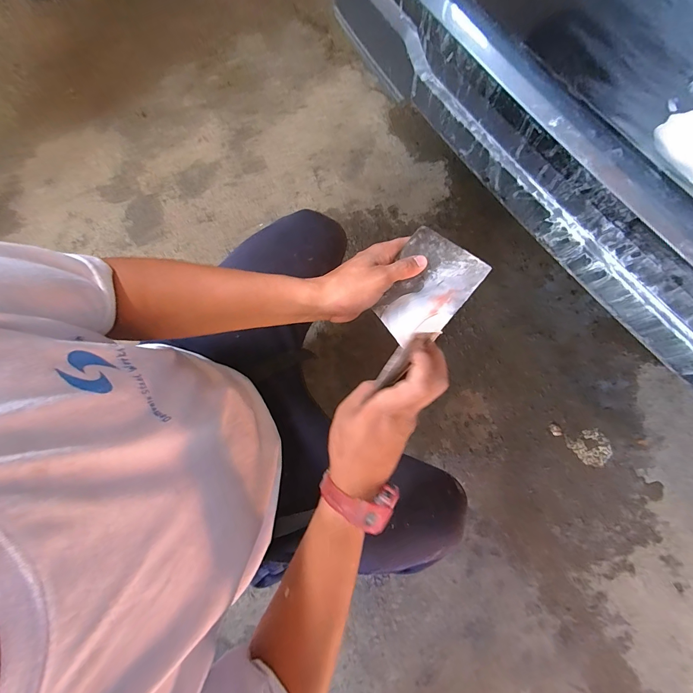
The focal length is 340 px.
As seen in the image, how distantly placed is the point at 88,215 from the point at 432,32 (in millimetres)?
1053

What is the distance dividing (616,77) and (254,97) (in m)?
1.089

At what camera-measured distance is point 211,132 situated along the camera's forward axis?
3.423 ft

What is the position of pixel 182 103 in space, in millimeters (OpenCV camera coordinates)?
(-512, -759, 1056)

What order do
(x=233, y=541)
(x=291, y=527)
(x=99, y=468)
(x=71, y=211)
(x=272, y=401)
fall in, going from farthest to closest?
(x=71, y=211)
(x=272, y=401)
(x=291, y=527)
(x=233, y=541)
(x=99, y=468)

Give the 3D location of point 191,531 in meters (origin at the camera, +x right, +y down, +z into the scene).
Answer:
(-0.132, 0.157, 0.291)

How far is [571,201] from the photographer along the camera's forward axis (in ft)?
1.319

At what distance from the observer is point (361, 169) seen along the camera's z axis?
1.025m

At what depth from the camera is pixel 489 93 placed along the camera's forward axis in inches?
15.50

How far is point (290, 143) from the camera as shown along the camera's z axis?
1041 mm

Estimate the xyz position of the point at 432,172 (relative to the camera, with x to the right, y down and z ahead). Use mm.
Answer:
(254, -519, 1018)

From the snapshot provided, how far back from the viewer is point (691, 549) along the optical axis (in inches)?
31.37

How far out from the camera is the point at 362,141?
1052 mm

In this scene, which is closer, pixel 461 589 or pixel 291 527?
pixel 291 527

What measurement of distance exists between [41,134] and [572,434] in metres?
1.752

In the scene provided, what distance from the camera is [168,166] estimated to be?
3.373 feet

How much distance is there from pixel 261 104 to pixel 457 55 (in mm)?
875

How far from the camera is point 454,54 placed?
0.404 meters

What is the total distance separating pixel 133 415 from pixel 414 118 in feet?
3.828

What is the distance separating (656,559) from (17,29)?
236.0 centimetres

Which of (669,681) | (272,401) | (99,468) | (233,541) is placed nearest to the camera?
(99,468)

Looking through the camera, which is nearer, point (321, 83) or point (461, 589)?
point (461, 589)

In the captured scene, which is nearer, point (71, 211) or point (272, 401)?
point (272, 401)
